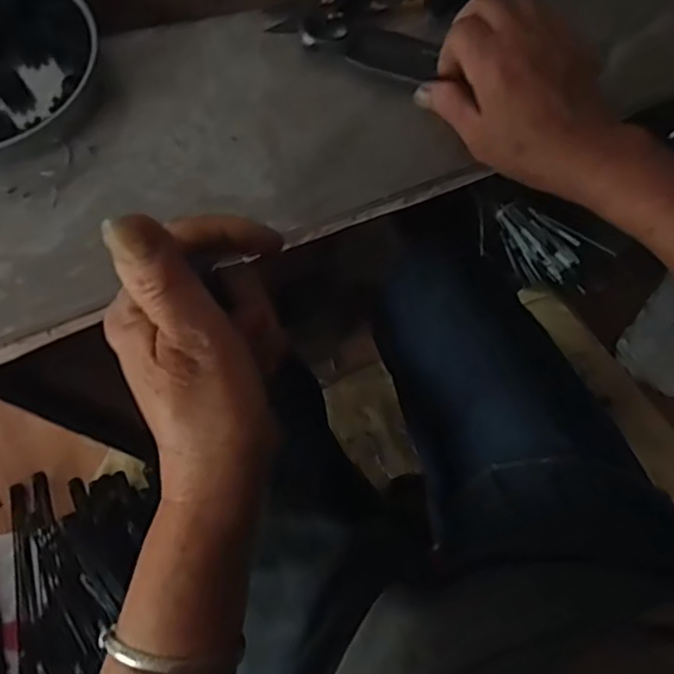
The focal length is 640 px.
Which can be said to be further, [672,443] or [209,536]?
[672,443]

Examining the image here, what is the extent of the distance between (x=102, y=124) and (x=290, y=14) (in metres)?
0.148

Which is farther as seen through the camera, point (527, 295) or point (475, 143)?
point (527, 295)

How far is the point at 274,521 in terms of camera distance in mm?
474

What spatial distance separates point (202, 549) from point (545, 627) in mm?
196

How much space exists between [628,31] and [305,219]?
0.267 m

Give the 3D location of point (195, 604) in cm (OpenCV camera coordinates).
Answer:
(-5.4, 10.2, 25.2)

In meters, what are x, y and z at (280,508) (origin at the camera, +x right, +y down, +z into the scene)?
(-0.041, 0.126, 0.478)

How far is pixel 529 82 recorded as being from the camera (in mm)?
341

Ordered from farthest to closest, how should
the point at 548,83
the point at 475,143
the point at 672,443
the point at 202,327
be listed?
the point at 672,443 → the point at 475,143 → the point at 548,83 → the point at 202,327

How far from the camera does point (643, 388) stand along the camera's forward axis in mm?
1140

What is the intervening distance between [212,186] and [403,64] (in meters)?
0.148

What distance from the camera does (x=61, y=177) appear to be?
0.397 meters

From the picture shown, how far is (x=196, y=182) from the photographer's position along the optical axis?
39.4 centimetres

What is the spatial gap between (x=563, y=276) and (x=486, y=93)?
0.901 m

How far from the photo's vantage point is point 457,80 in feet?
1.231

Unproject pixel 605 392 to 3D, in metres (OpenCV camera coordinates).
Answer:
(0.502, 0.102, 1.176)

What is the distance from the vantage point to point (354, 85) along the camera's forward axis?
410 mm

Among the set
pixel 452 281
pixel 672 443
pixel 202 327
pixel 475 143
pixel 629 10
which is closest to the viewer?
pixel 202 327

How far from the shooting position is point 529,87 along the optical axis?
1.118 ft

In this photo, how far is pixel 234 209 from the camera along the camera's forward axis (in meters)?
0.385

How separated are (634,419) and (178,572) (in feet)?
3.589

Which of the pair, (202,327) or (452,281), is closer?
(202,327)
